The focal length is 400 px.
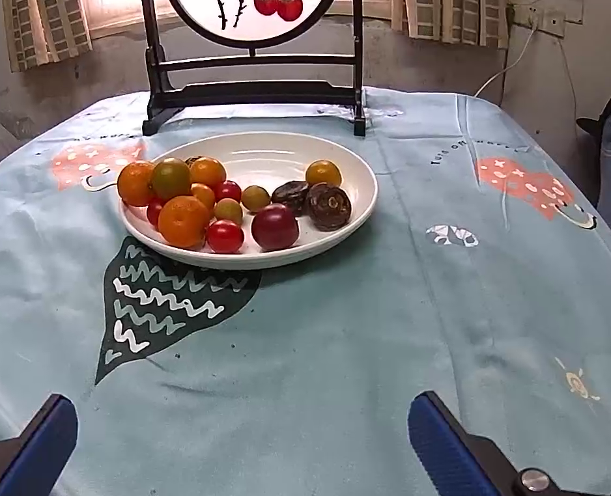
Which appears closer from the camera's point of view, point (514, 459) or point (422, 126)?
point (514, 459)

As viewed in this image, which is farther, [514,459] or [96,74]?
[96,74]

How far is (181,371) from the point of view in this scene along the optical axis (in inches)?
9.71

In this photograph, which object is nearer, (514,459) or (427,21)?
(514,459)

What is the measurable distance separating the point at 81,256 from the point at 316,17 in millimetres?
475

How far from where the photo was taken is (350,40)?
1.13 meters

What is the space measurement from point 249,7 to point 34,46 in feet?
2.89

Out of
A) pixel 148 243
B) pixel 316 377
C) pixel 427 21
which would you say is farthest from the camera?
pixel 427 21

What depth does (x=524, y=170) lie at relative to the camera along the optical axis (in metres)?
0.48

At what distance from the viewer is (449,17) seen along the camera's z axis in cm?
89.5

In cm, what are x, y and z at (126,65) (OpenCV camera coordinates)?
(-60.4, -66.3, 120.7)

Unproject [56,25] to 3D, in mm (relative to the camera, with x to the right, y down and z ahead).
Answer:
(-797, -786, 1008)

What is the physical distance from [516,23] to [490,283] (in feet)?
3.78

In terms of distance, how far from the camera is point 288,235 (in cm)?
32.8

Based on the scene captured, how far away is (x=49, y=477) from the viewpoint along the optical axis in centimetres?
7.2

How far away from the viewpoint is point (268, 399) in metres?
0.23

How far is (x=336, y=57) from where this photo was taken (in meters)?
0.60

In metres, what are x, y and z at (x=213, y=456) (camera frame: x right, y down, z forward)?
(-0.049, 0.117, 0.198)

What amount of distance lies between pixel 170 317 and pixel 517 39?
4.294 ft

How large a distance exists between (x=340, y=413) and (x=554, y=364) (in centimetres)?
16.5

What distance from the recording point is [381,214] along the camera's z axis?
1.304 feet

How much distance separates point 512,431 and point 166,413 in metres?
0.21

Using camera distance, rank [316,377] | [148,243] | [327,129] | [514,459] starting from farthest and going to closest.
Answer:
[327,129], [148,243], [316,377], [514,459]
